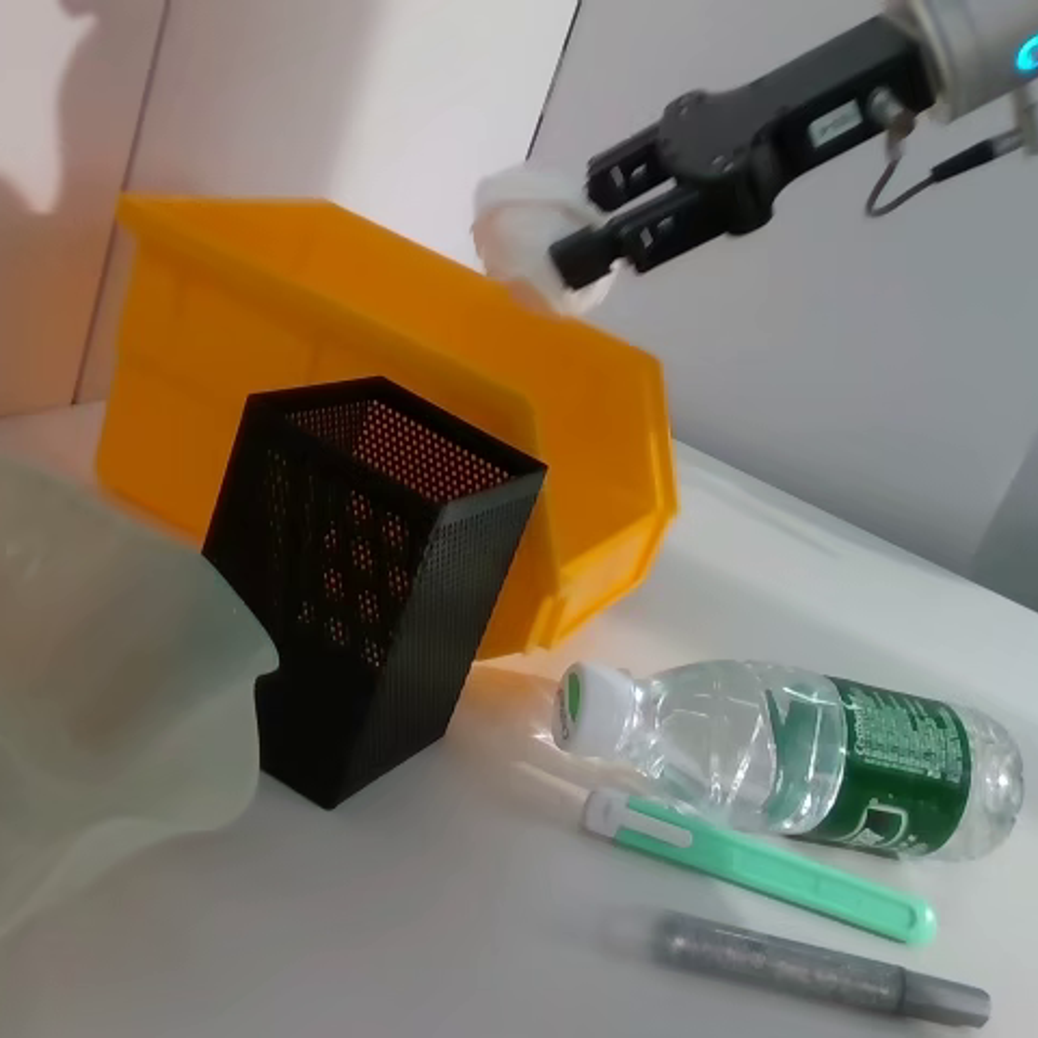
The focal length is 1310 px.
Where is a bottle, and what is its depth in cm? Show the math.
Pixel: (766, 747)
Opposite edges: (555, 713), (1021, 790)
Span in the image = √((1021 − 555)² + (790 − 713)²) = 472 px
Real span ≈ 17.9 cm
Distance = focal length × real span / span in the image = 1310 × 17.9 / 472 = 49.7 cm
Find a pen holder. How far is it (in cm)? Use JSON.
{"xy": [366, 524], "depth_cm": 37.4}
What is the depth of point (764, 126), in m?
0.503
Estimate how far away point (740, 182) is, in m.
0.502
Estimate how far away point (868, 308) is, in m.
0.890
